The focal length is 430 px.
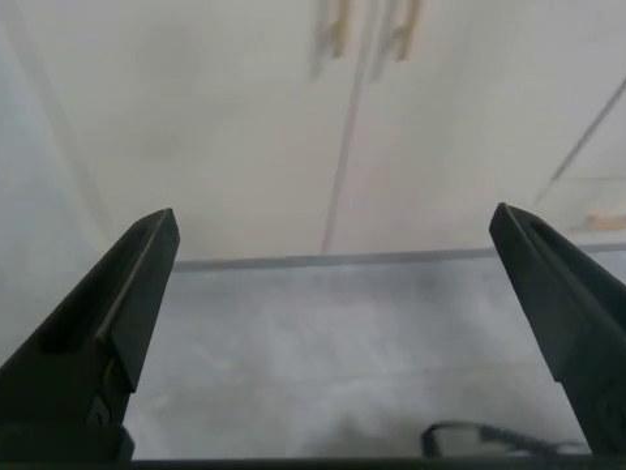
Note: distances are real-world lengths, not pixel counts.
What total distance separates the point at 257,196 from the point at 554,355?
2.111ft

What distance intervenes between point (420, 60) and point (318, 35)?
0.470 feet

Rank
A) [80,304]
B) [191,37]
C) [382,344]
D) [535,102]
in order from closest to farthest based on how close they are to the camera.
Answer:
[80,304]
[191,37]
[535,102]
[382,344]

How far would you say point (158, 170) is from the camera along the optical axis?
63.5cm

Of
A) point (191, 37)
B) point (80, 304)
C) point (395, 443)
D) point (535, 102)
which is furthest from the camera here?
point (395, 443)

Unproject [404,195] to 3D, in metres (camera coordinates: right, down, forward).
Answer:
(0.165, -0.072, 0.765)

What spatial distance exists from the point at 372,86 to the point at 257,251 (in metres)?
0.40

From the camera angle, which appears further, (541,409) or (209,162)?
(541,409)

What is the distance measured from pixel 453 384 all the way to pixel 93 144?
2.591 feet

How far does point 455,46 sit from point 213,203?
436mm

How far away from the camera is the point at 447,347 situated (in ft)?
2.94

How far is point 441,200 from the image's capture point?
0.79 meters

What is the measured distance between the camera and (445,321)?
0.93m

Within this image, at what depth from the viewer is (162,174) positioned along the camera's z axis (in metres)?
0.64

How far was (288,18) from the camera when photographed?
485 mm

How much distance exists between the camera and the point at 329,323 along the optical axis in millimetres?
894

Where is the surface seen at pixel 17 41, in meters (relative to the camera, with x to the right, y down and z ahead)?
(-0.336, -0.220, 0.461)

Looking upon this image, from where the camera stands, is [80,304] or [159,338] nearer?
[80,304]

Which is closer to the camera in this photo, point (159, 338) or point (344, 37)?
point (344, 37)

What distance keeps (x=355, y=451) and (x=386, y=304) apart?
311mm

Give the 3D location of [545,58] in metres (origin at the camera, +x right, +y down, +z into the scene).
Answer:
(0.320, -0.244, 0.577)

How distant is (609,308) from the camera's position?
0.09 metres

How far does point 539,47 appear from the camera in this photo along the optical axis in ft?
1.84
